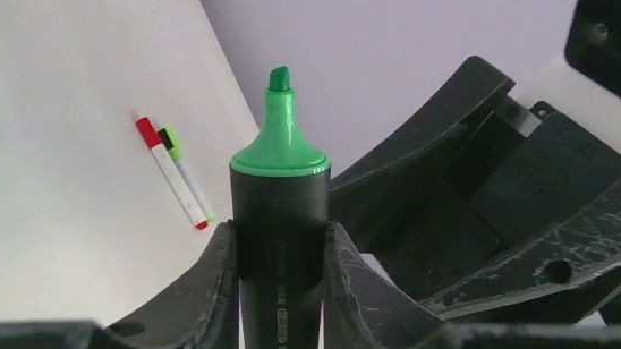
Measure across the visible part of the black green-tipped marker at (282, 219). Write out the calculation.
Real size: about 2.6 cm
Opposite edges: (234, 219), (326, 219)
Apparent size = 326 - 234 = 92 px
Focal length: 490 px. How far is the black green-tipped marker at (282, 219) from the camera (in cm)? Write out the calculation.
Depth = focal length * real size / apparent size = 490 * 2.6 / 92 = 13.8 cm
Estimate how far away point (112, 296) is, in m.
0.35
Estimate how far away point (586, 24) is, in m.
0.17
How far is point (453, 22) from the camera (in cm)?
64.9
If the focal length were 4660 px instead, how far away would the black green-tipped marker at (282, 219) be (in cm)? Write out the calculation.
Depth = focal length * real size / apparent size = 4660 * 2.6 / 92 = 131.7 cm
